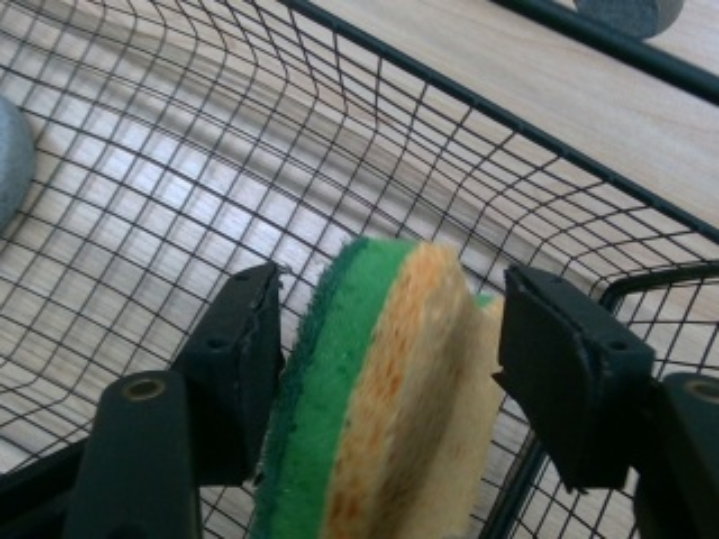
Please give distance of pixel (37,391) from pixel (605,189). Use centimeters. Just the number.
23.2
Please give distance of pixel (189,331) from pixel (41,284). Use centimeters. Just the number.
5.9
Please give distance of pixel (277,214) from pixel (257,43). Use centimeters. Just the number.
7.3
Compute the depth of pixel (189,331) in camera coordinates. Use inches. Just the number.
7.2
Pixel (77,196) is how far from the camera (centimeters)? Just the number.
18.6
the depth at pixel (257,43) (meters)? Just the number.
0.199
